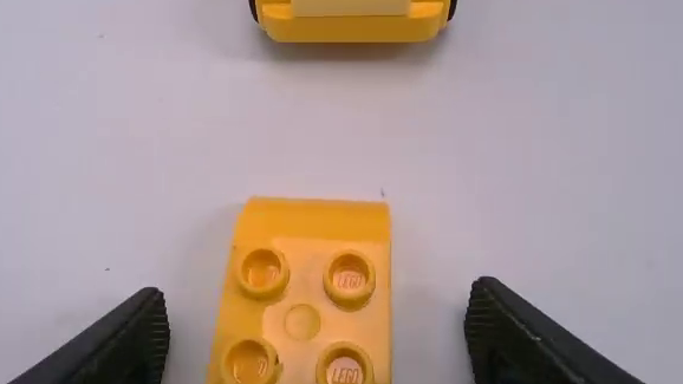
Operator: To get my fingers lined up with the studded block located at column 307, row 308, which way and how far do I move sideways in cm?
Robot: 0.2 cm to the left
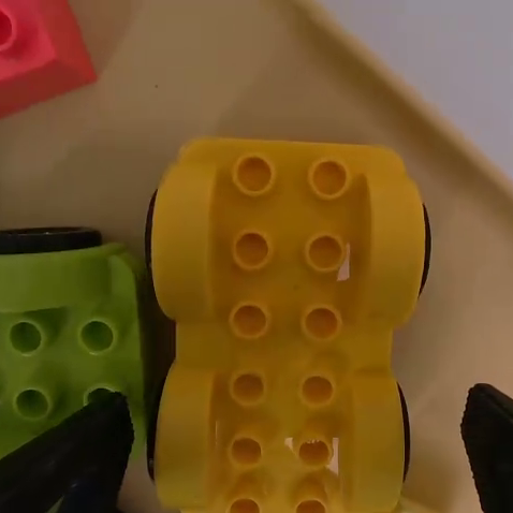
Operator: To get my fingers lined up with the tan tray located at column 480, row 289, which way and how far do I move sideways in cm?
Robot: 5.3 cm to the right
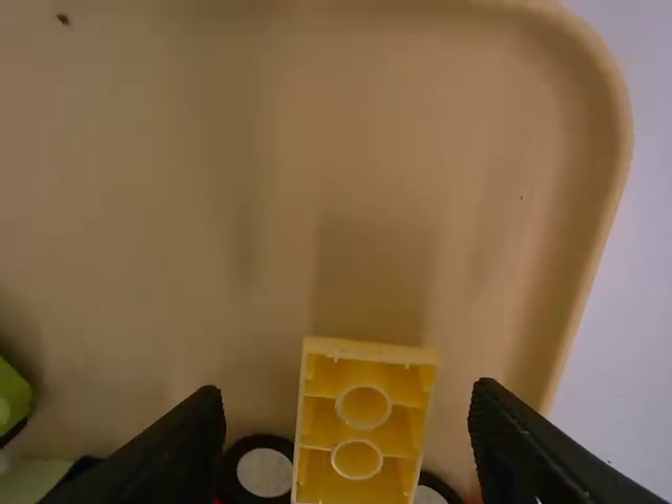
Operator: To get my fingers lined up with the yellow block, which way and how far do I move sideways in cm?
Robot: 0.3 cm to the right
